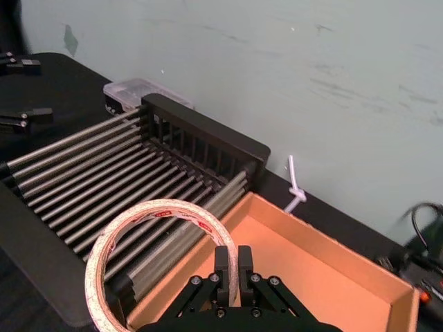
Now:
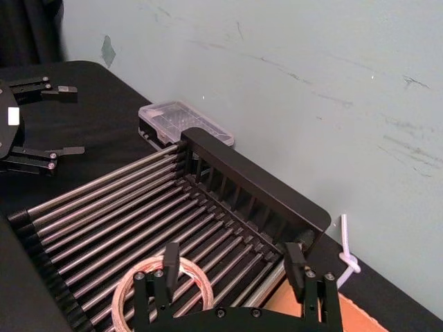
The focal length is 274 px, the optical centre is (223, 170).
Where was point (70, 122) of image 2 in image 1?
[40, 106]
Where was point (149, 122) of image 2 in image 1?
[114, 96]
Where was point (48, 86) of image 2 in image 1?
[12, 60]
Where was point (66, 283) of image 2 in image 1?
[49, 226]
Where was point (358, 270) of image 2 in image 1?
[304, 199]
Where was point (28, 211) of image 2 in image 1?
[7, 165]
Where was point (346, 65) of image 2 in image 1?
[272, 21]
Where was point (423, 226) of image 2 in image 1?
[349, 151]
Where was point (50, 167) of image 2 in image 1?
[22, 124]
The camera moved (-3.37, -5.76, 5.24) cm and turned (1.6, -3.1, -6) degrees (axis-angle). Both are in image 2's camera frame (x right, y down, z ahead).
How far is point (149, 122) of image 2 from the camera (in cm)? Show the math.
Same point in image 1: (114, 96)
Lens distortion: small
Without the rotation = (114, 96) rotated by (-1.6, 3.1, 6) degrees = (139, 96)
Shift in y = 96 - 122 = -26 px
Pixels from centre = 96 - 170 = -74 px
Depth = (focal length * move down - pixels from centre * move ahead) / shift = (274 * (-5.76) - (-74) * 5.24) / (-26) = (-1578.24 - (-387.76)) / (-26) = -1190.48 / (-26) = 45.8 cm
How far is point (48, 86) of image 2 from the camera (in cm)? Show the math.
Same point in image 1: (12, 60)
Lens distortion: small
Without the rotation = (12, 60) rotated by (-1.6, 3.1, 6) degrees = (48, 53)
Shift in y = 53 - 86 = -33 px
Pixels from centre = 53 - 170 = -117 px
Depth = (focal length * move down - pixels from centre * move ahead) / shift = (274 * (-5.76) - (-117) * 5.24) / (-33) = (-1578.24 - (-613.08)) / (-33) = -965.16 / (-33) = 29.2 cm
